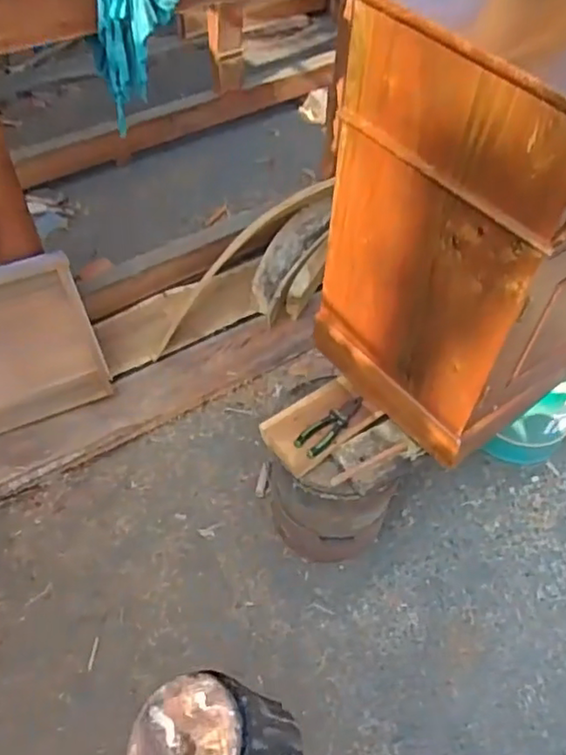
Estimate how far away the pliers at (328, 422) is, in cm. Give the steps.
Edge pixels: (296, 448), (361, 400)
Real size parallel to the image plane: about 16.1 cm
Size in pixels = sqrt((361 - 296)^2 + (448 - 400)^2) = 81 px
Focal length: about 620 px
Distance = focal length * real size / size in pixels = 620 * 16.1 / 81 = 123.2 cm
